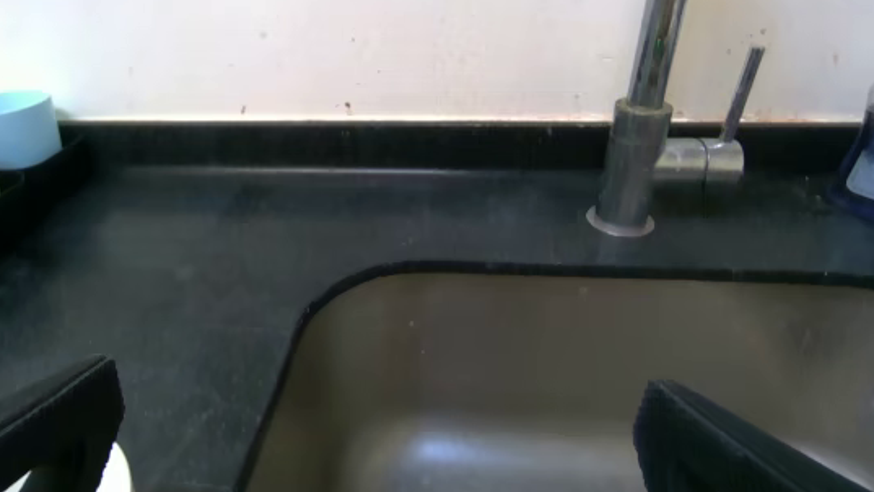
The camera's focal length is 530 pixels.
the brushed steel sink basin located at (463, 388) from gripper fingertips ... 31.6cm
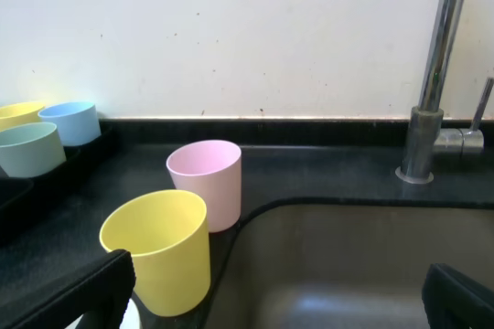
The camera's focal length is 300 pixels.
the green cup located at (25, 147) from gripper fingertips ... 40.2cm
